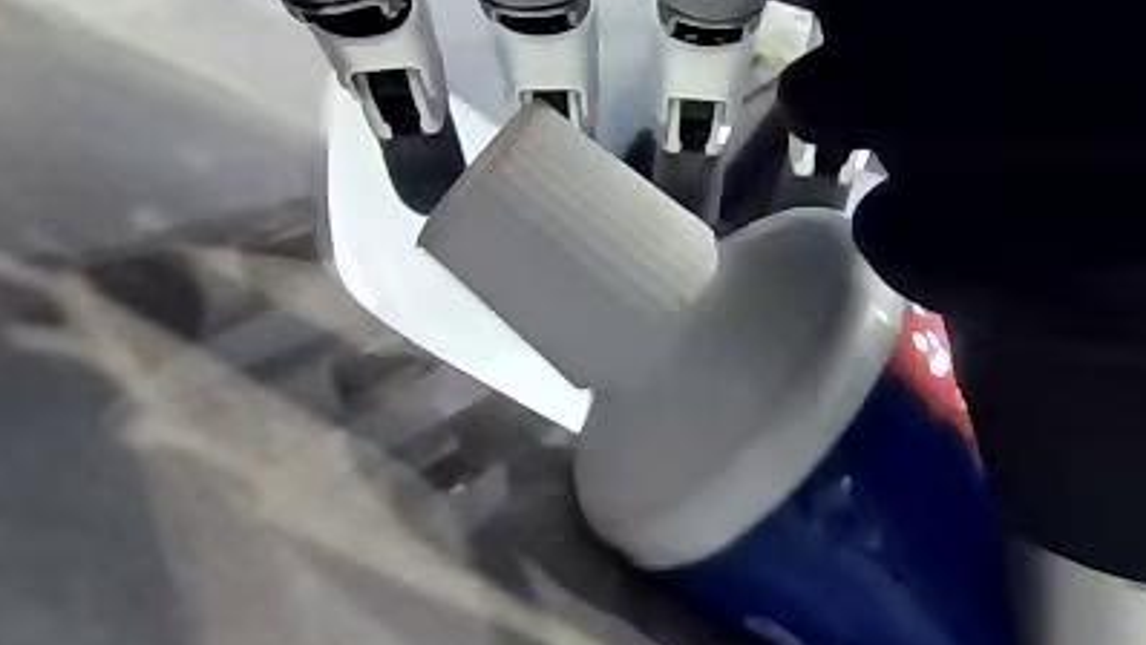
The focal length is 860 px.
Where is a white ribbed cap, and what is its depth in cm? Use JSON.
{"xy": [571, 249], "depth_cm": 11.8}
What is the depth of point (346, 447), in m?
0.099
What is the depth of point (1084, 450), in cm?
7.0
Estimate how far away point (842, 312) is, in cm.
9.4
